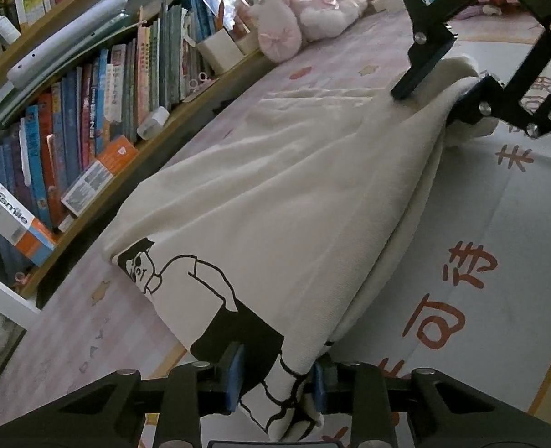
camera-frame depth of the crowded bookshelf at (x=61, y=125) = 48.4 cm
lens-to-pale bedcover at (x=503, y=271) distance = 13.6 cm
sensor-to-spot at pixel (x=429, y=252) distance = 16.7 cm
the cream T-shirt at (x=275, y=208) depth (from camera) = 22.4 cm
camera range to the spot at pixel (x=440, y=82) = 16.9 cm
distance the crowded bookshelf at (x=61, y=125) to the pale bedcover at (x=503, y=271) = 61.8 cm
